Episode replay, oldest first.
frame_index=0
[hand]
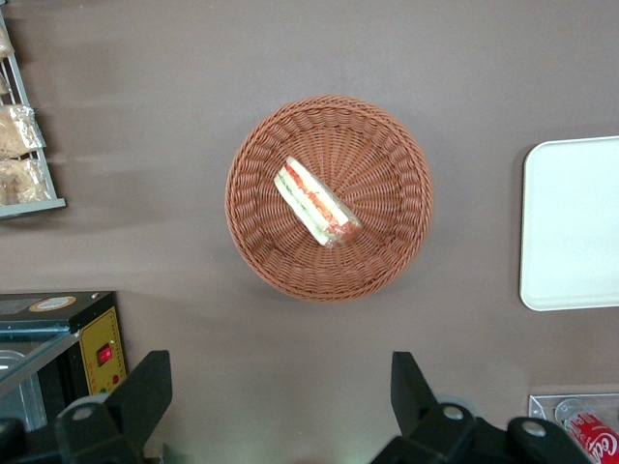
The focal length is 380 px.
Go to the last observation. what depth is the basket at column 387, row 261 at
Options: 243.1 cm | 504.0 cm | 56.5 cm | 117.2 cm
56.5 cm
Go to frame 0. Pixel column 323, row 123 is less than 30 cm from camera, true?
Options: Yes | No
No
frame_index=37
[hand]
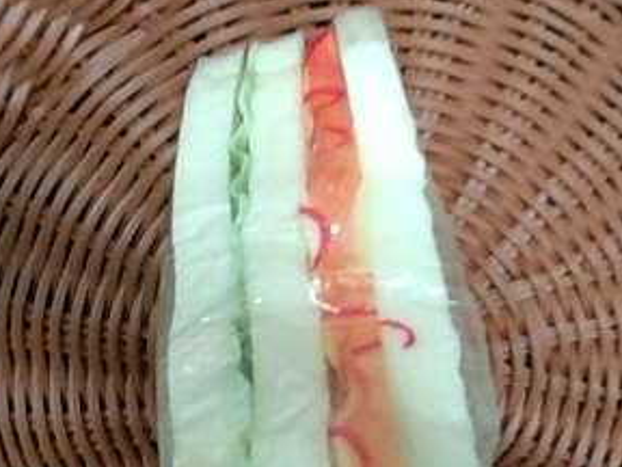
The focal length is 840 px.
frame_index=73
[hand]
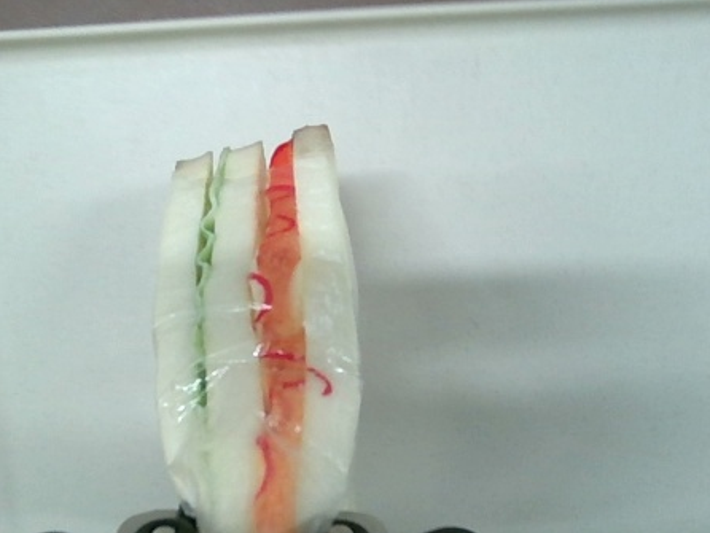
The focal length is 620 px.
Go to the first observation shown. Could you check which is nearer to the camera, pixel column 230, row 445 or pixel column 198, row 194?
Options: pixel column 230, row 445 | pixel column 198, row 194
pixel column 198, row 194
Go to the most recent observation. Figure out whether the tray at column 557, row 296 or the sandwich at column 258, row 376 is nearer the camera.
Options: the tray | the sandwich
the sandwich
